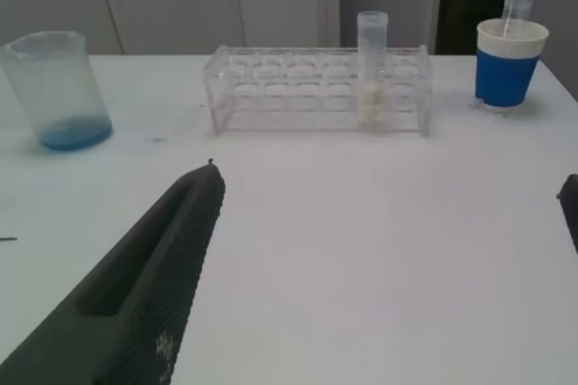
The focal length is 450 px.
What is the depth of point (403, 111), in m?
0.49
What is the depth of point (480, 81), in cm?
52.6
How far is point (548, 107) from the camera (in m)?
0.54
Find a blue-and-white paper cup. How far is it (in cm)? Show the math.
Pixel: (508, 53)
Endpoints: (510, 107), (513, 24)
Span in pixels = √((513 − 510)² + (107 − 24)²) = 83 px
Physical span ≈ 9.4 cm
Depth = focal length × physical span / span in pixels = 450 × 9.4 / 83 = 51.0 cm
